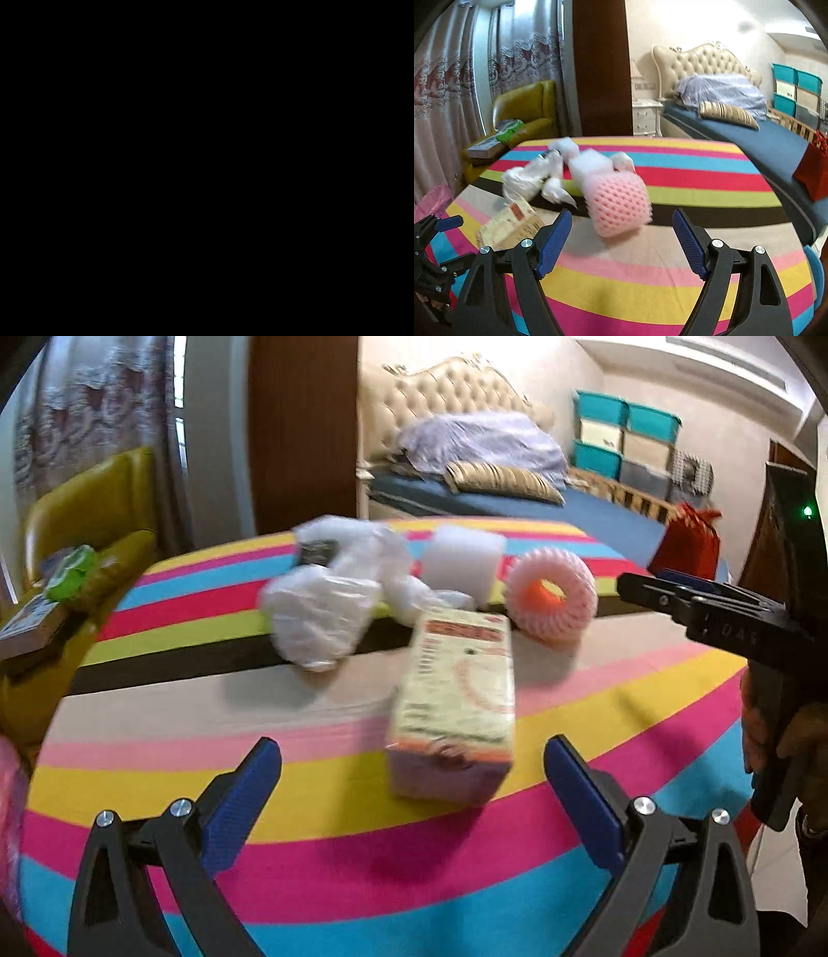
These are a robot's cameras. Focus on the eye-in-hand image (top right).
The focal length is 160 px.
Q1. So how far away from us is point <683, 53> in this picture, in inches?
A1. Somewhere near 57.2 inches.

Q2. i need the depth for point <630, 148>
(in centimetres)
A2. Depth: 40.6 centimetres.

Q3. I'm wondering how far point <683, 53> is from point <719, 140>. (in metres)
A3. Roughly 1.353 metres in a straight line.

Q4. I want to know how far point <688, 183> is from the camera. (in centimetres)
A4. It's about 27.2 centimetres away.

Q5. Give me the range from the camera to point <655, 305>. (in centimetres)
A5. Approximately 11.3 centimetres.

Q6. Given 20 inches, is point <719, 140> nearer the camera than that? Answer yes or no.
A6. No.

